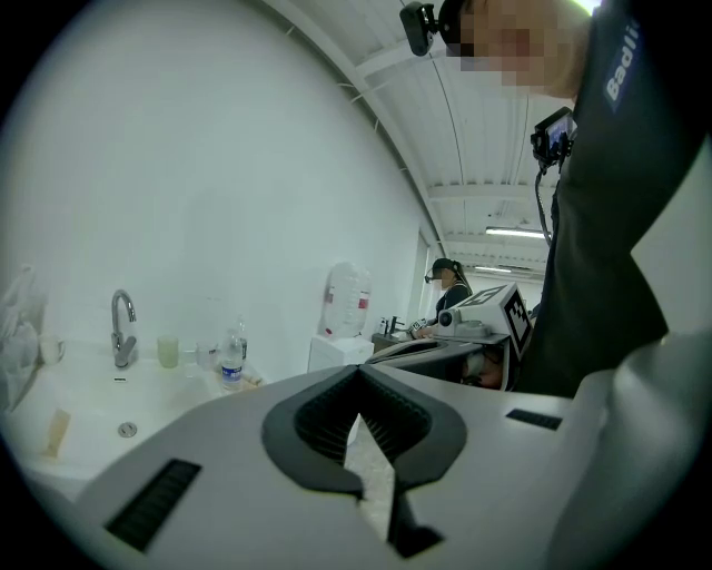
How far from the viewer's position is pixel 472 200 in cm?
224.1

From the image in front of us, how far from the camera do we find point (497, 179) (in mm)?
1625

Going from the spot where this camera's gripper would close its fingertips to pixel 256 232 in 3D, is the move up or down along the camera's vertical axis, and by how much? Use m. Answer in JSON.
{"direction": "up", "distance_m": 0.285}

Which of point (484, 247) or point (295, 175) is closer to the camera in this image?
point (295, 175)

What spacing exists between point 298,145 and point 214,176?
19.90 inches

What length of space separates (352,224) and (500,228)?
2623 mm

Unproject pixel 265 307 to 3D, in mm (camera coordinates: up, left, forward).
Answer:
(-118, 438, 748)

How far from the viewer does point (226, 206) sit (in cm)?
55.0

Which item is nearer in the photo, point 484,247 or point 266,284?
point 266,284

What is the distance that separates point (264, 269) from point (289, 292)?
18.4cm

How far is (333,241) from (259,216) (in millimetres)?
493

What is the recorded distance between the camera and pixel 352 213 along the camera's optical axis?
119.7 cm

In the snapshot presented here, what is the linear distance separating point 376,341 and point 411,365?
1.593 m

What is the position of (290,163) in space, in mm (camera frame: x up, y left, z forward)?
(640, 345, 745)

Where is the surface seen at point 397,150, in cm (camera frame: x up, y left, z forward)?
(161.2, -50.5, 169.4)

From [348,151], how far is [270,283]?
3.604 feet

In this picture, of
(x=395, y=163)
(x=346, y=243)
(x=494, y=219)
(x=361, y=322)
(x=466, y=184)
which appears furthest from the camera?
(x=494, y=219)

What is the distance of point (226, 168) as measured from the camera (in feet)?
1.672

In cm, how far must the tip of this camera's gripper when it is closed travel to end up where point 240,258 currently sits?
74.4

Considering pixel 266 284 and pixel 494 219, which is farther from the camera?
pixel 494 219

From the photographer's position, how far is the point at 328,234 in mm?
1033

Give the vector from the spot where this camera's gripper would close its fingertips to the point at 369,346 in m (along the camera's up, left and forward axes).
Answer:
(-0.344, -0.079, 0.900)

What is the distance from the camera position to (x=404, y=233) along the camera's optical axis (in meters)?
2.059

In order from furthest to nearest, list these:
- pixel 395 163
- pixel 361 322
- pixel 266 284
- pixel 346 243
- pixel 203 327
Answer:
pixel 395 163 → pixel 346 243 → pixel 361 322 → pixel 266 284 → pixel 203 327

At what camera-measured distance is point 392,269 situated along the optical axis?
1.851 m

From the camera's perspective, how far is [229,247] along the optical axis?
0.590 m

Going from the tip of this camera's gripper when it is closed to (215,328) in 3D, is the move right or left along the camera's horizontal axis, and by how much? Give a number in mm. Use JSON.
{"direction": "left", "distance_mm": 589}
